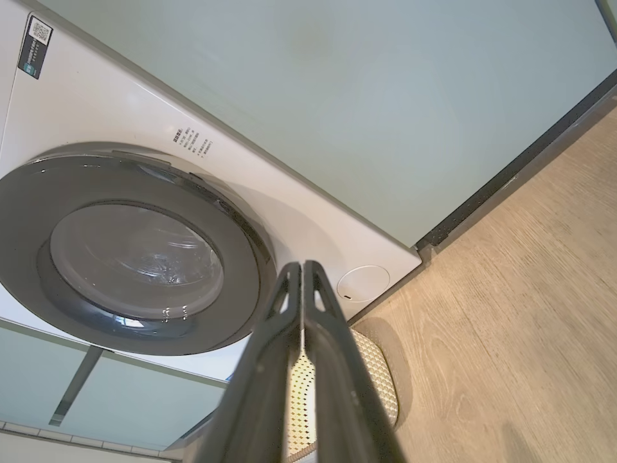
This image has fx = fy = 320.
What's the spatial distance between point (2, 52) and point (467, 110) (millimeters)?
591 millimeters.
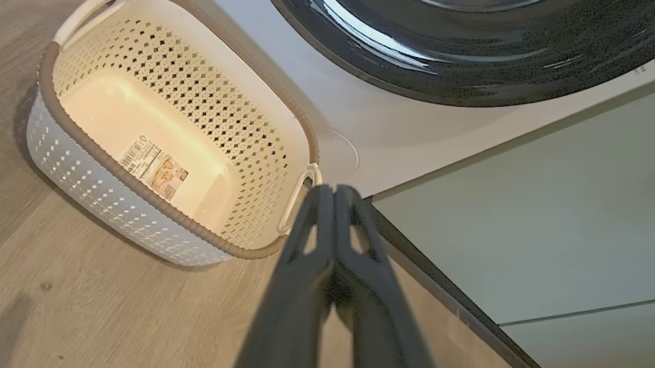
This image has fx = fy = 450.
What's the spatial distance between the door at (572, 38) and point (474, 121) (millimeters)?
166 millimeters.
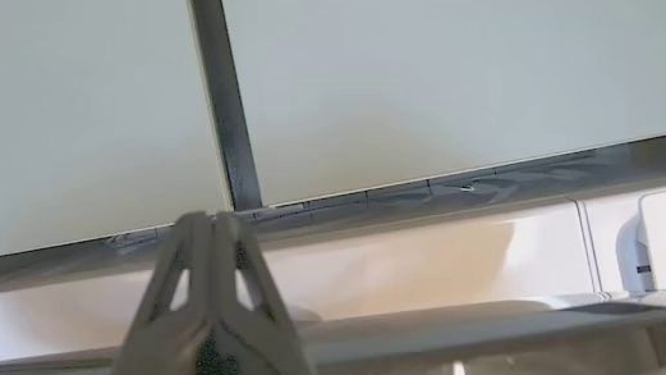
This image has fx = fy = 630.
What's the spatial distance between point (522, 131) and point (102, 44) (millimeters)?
340 millimeters.
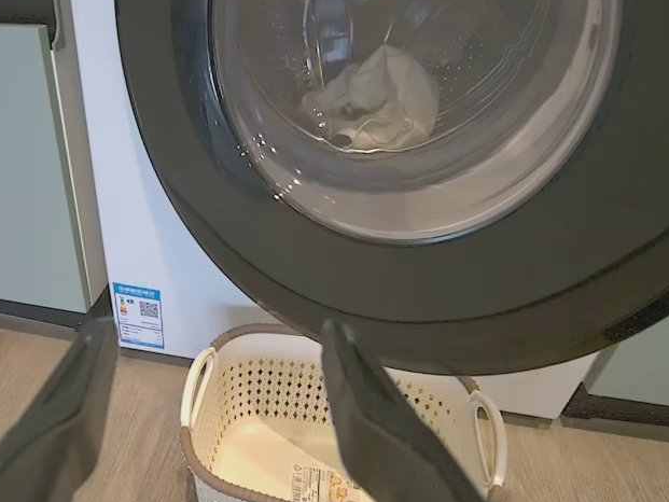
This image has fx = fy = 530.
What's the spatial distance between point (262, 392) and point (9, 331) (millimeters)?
458 millimeters.
